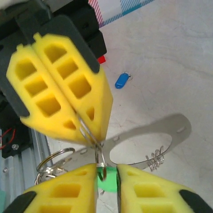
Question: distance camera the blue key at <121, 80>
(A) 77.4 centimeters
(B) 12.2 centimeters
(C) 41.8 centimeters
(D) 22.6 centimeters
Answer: C

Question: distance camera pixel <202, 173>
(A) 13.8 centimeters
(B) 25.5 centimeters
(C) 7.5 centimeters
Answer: B

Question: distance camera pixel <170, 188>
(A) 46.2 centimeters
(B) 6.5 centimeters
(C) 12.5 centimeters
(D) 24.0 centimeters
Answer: B

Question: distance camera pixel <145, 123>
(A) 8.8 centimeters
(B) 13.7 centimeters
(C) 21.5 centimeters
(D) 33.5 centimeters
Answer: D

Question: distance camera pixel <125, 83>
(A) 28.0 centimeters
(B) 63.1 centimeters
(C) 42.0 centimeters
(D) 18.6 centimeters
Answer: C

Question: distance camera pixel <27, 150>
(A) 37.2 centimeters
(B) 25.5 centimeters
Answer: A

